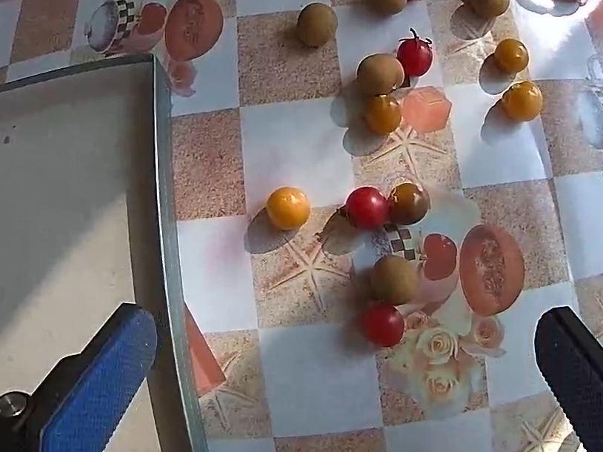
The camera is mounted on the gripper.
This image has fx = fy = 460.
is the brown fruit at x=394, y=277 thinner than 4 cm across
Yes
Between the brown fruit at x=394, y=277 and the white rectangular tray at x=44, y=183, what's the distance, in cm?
Around 22.9 cm.
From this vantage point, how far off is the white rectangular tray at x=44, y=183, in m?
About 0.254 m from the camera.
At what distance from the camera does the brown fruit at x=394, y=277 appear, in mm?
Looks like 232 mm.
